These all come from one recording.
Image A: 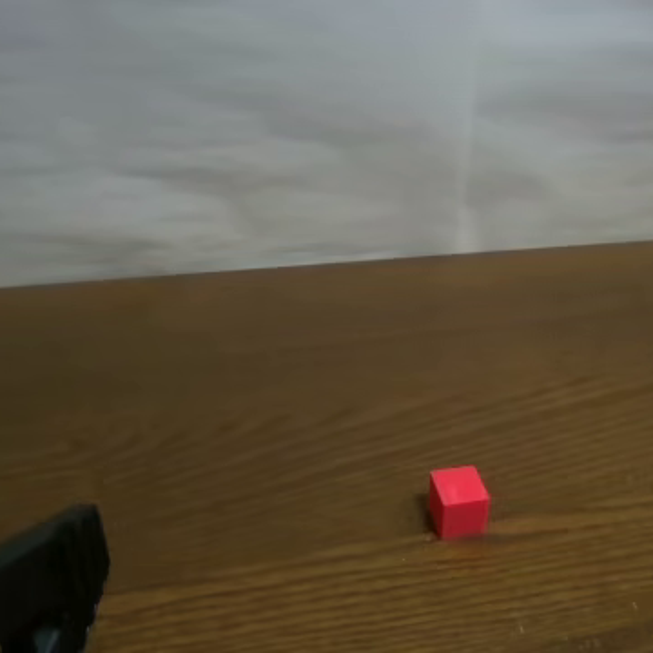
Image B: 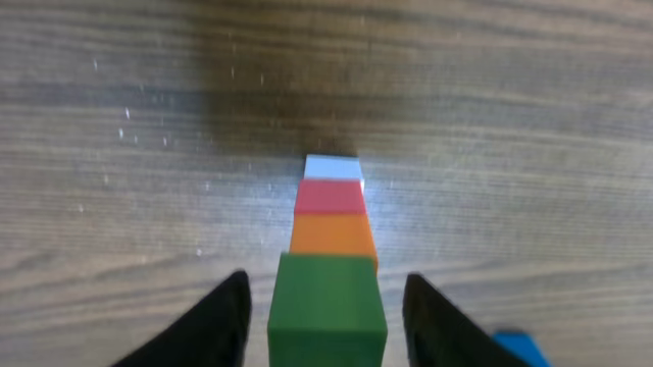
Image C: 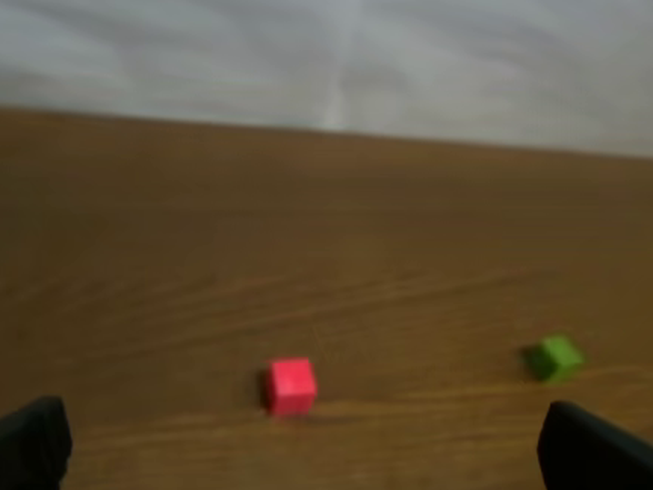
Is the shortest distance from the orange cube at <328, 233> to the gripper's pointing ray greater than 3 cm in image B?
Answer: no
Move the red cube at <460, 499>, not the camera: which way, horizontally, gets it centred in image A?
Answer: left
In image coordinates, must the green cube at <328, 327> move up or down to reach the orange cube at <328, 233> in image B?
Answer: up
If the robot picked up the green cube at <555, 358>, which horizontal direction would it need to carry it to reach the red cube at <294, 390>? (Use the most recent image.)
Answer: left
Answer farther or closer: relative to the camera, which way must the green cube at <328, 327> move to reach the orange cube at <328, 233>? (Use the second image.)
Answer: farther
